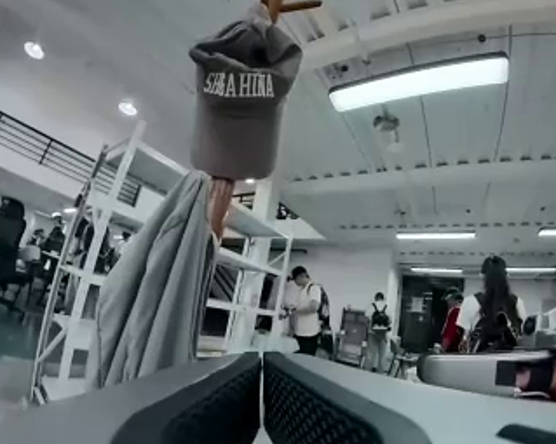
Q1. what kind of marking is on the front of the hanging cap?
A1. White capital lettering

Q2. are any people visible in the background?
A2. Yes, several people are standing in the background.

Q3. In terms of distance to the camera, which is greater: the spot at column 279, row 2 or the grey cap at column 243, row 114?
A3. the spot at column 279, row 2

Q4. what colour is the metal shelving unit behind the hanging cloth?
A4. White

